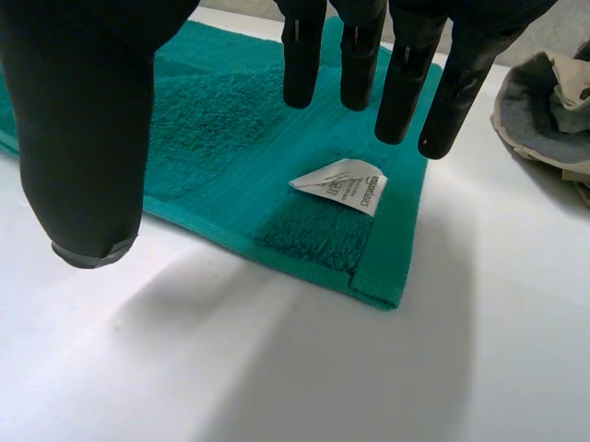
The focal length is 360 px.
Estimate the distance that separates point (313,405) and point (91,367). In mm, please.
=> 69 mm
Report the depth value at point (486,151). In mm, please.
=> 262 mm
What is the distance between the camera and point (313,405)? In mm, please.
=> 105 mm
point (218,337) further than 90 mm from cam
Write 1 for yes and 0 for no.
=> 1
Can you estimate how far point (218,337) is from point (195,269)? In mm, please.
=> 33 mm
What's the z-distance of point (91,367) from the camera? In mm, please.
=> 111 mm
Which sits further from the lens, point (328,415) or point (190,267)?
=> Point (190,267)
